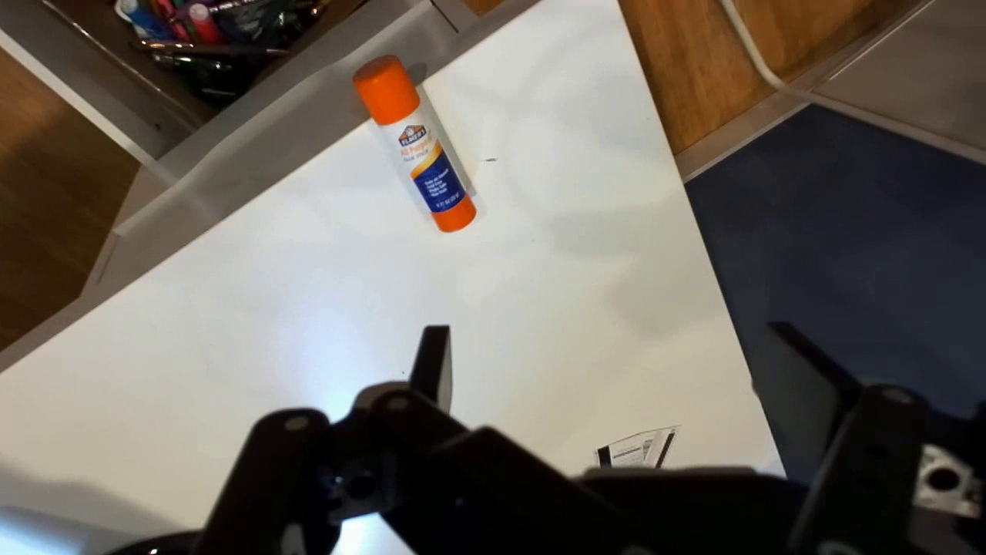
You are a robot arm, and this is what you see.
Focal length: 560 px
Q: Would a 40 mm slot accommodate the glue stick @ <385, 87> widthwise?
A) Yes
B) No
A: A)
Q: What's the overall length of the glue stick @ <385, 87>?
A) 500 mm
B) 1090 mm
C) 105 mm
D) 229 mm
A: C)
